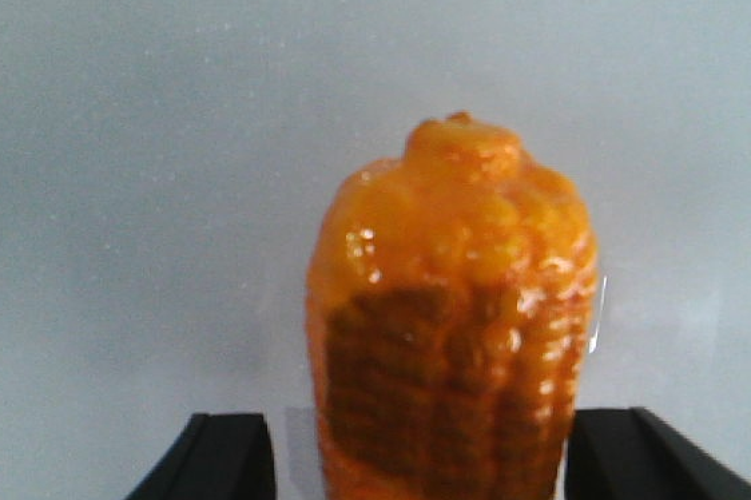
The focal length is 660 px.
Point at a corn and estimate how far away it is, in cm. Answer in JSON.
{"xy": [452, 272], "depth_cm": 8.8}
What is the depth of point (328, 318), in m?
0.094
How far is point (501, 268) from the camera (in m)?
0.088
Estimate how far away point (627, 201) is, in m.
0.131
